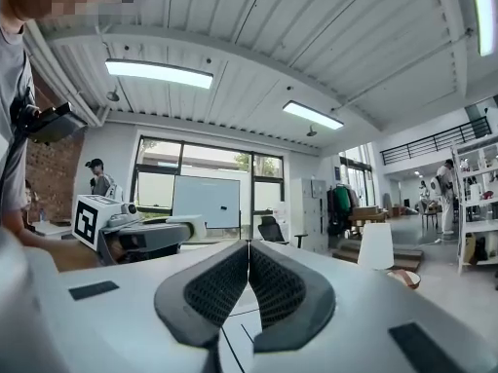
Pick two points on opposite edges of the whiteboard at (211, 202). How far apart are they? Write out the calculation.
True span ≈ 114.9 cm
Edges: (174, 200), (239, 205)
Span in the image = √((239 − 174)² + (205 − 200)²) = 65 px
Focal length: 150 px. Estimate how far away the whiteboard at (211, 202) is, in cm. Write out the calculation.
Depth = focal length × true span ÷ span in the image = 150 × 114.9 ÷ 65 = 265.2 cm
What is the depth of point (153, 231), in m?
0.164
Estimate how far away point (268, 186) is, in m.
3.763
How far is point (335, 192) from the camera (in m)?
3.719
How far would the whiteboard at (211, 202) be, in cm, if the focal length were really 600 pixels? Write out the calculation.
Depth = focal length × true span ÷ span in the image = 600 × 114.9 ÷ 65 = 1060.6 cm
